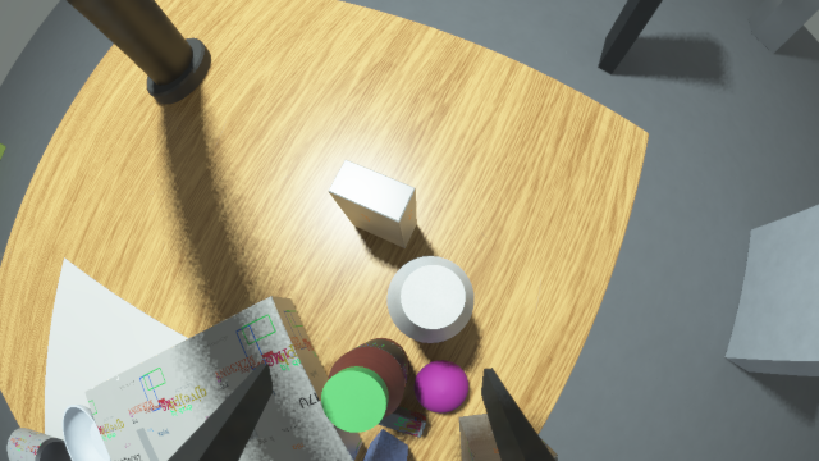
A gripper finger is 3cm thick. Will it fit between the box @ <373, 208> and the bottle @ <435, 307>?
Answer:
No
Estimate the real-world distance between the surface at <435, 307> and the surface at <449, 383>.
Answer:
9cm
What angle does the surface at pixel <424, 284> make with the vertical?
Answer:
90 degrees
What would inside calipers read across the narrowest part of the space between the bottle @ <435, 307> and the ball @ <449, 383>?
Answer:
2cm
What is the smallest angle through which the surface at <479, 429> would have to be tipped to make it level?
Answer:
90 degrees
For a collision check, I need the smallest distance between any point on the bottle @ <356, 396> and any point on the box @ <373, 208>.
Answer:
7cm
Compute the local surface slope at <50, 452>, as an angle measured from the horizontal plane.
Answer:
90 degrees
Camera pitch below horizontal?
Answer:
77 degrees
